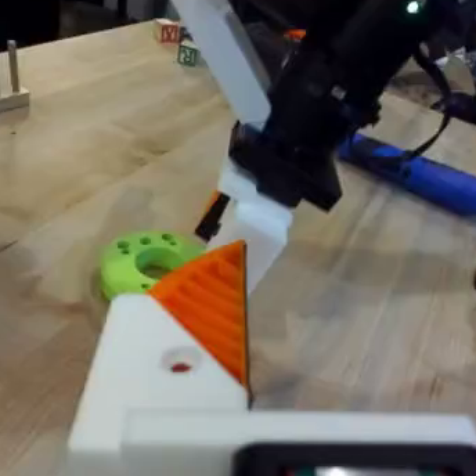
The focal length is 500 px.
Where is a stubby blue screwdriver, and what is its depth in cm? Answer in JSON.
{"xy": [446, 186], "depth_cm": 58.7}
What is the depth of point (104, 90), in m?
0.673
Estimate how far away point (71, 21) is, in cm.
249.2
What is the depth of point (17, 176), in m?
0.476
